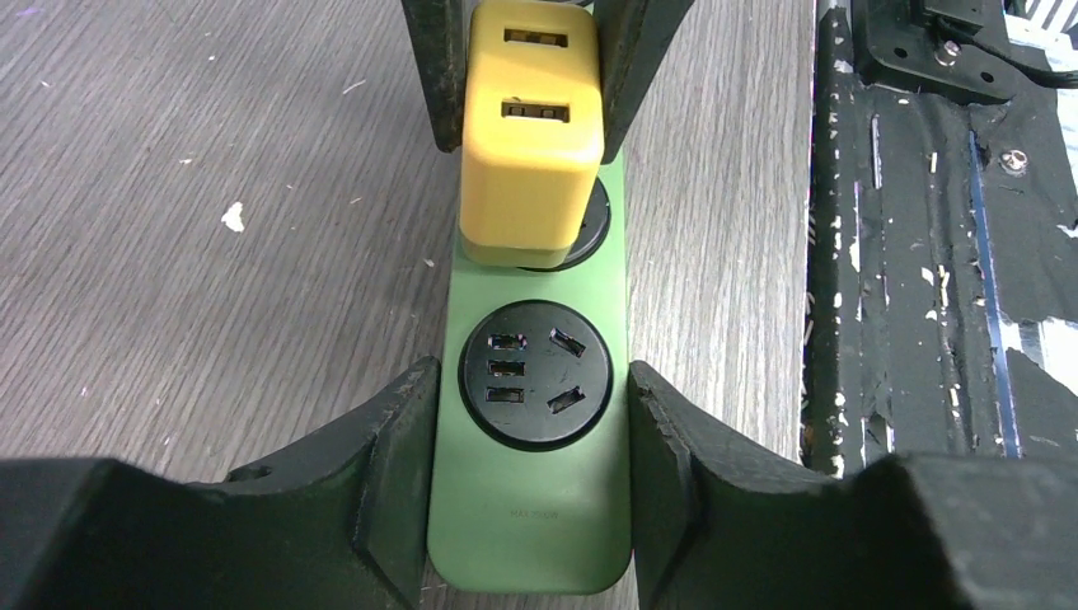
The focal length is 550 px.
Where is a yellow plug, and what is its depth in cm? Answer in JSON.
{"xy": [533, 98], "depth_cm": 9.9}
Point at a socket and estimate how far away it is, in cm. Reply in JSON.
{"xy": [537, 384], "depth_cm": 12.7}
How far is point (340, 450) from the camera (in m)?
0.084
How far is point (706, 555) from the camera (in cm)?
7.3
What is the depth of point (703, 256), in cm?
19.3
